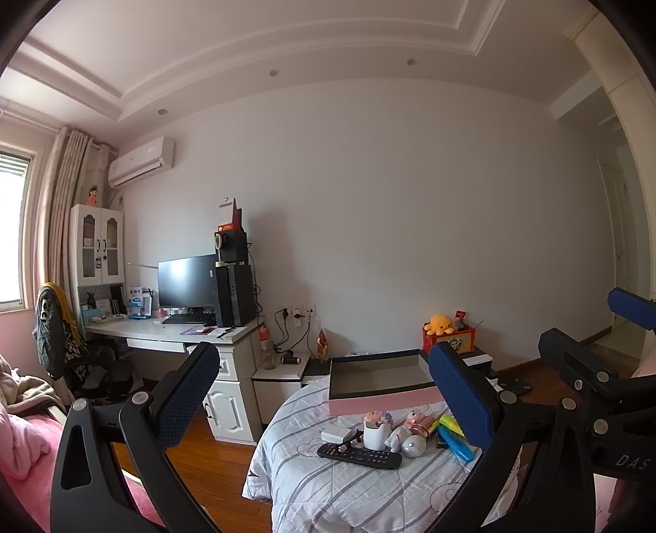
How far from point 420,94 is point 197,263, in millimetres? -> It comes to 2202 mm.
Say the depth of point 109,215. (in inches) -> Looks like 66.3 in.
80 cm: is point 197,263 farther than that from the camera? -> Yes.
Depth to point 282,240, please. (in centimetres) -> About 169.8 cm.
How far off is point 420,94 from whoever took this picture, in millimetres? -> About 1609 mm from the camera.
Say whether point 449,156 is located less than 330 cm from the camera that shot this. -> Yes.
